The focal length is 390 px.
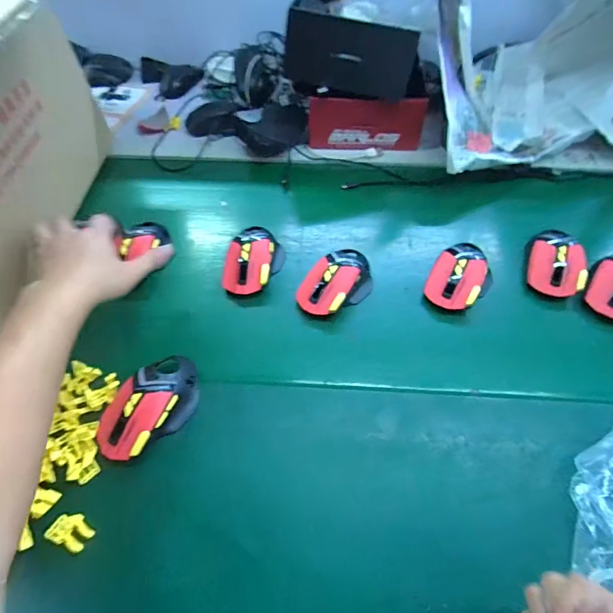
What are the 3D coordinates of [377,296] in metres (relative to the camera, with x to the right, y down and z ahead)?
(0.092, -0.013, 0.502)

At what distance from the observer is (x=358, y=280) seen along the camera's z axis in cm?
49.2

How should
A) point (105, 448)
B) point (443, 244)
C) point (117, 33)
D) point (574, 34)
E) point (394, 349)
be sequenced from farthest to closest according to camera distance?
point (117, 33) > point (574, 34) > point (443, 244) > point (394, 349) > point (105, 448)

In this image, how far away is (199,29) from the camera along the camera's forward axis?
0.78 metres

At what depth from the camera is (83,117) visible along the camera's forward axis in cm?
58.3

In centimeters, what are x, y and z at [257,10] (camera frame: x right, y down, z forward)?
(-9.3, -56.1, 73.9)

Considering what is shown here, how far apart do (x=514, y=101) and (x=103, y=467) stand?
0.83 metres

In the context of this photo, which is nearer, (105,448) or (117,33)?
(105,448)

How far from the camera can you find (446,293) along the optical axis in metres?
0.48

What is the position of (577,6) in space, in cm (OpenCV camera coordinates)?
(42.9, -47.5, 61.6)

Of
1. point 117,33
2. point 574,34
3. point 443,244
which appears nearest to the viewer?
point 443,244

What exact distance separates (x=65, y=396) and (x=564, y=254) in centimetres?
61.5

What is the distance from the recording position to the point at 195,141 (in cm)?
67.9

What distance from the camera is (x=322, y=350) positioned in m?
0.47

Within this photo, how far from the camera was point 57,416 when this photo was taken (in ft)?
1.32

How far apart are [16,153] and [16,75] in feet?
0.30

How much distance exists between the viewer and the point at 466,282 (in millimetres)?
483

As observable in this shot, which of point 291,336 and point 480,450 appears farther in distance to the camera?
point 291,336

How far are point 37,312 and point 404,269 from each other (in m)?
0.41

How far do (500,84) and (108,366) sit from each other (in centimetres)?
79.8

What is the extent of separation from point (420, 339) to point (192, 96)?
0.65m

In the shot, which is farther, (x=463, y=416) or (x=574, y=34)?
(x=574, y=34)

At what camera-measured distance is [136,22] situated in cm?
77.8
